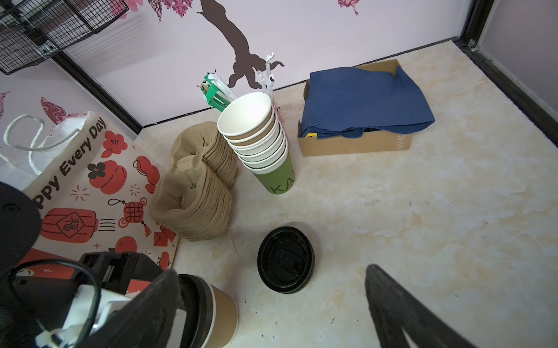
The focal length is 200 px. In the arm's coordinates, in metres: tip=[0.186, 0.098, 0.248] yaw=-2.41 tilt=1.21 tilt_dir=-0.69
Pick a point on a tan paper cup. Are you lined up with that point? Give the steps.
Tan paper cup: at (264, 143)
Where the gripper would land if lowered vertically: (338, 325)
Offset right in the picture ≈ -0.045 m
Offset up in the picture ≈ 0.188 m
Picture right, in the arm's axes = (cos(yaw), sin(yaw)) = (cos(-2.41), sin(-2.41)) = (-0.744, -0.668)
Picture up, in the arm's axes = (-sin(yaw), cos(yaw)) = (0.668, -0.744)
Move = offset right × picture right + offset up × picture up = -0.045 × (-0.744, -0.668) + 0.188 × (0.668, -0.744) = (0.159, -0.110) m
Goal = tip + move = (0.186, 0.098) + (0.159, -0.110) = (0.345, -0.012) m
Distance to move = √(0.159² + (-0.110)²) = 0.193 m
Lined up (within 0.02 m)? 0.193 ≥ 0.02, so no
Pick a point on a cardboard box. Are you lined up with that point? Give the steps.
Cardboard box: at (378, 140)
Where the gripper would land if lowered vertically: (338, 325)
Offset right in the picture ≈ 0.131 m
Offset up in the picture ≈ 0.251 m
Picture right, in the arm's axes = (cos(yaw), sin(yaw)) = (cos(-2.41), sin(-2.41)) = (-0.744, -0.668)
Picture up, in the arm's axes = (-sin(yaw), cos(yaw)) = (0.668, -0.744)
Move = offset right × picture right + offset up × picture up = 0.131 × (-0.744, -0.668) + 0.251 × (0.668, -0.744) = (0.070, -0.274) m
Goal = tip + move = (0.186, 0.098) + (0.070, -0.274) = (0.256, -0.176) m
Distance to move = √(0.070² + (-0.274)²) = 0.283 m
Lined up (within 0.02 m)? 0.283 ≥ 0.02, so no
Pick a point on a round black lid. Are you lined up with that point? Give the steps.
Round black lid: at (285, 254)
Where the gripper would land if lowered vertically: (338, 325)
Offset right in the picture ≈ -0.063 m
Offset up in the picture ≈ 0.087 m
Picture right, in the arm's axes = (cos(yaw), sin(yaw)) = (cos(-2.41), sin(-2.41)) = (-0.744, -0.668)
Picture up, in the arm's axes = (-sin(yaw), cos(yaw)) = (0.668, -0.744)
Move = offset right × picture right + offset up × picture up = -0.063 × (-0.744, -0.668) + 0.087 × (0.668, -0.744) = (0.105, -0.023) m
Goal = tip + move = (0.186, 0.098) + (0.105, -0.023) = (0.291, 0.075) m
Distance to move = √(0.105² + (-0.023)²) = 0.107 m
Lined up (within 0.02 m)? 0.107 ≥ 0.02, so no
